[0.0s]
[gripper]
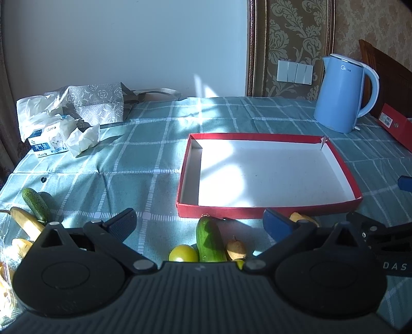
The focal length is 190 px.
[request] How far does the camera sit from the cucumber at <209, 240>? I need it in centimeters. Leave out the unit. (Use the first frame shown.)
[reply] 21.6
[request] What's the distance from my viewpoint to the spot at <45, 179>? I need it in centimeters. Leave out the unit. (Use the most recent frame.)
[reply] 33.6
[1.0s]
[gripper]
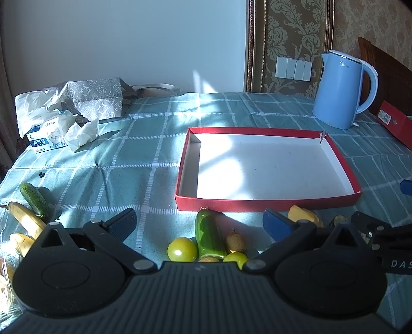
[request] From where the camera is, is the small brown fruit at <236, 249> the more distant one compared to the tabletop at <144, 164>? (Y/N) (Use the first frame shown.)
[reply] N
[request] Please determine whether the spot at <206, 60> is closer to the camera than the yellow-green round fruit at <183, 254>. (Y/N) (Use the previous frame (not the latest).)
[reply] N
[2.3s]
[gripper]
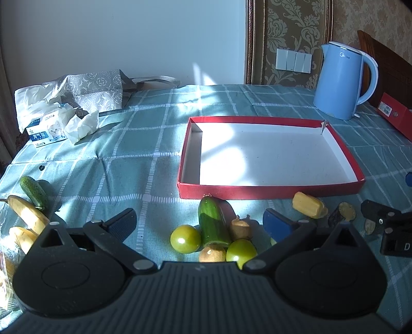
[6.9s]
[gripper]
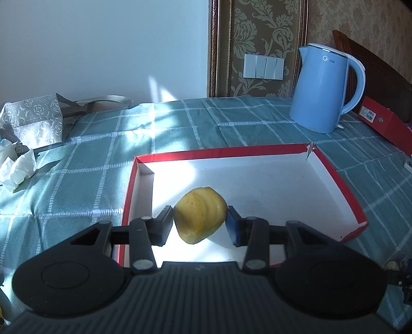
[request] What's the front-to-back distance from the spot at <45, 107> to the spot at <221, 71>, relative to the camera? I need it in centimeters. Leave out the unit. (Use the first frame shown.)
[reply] 32.8
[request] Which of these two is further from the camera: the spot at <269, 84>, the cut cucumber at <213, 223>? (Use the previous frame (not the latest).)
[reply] spot at <269, 84>
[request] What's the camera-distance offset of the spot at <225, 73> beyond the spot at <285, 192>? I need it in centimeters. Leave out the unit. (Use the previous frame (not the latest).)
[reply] 50.2
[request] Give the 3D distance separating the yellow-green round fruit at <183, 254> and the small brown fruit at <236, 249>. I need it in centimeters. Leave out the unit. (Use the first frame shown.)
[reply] 6.3
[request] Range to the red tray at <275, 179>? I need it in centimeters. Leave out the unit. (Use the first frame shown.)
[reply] 32.7
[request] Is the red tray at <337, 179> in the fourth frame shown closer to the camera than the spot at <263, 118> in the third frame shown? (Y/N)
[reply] Y
